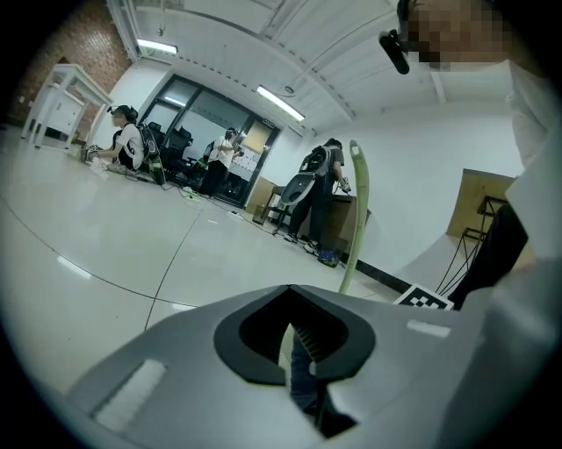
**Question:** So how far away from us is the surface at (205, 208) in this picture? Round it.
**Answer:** approx. 50in

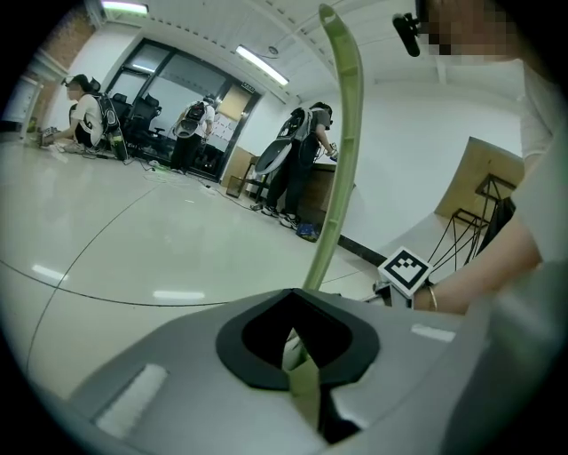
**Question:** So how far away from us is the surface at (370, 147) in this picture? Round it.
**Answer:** approx. 55in

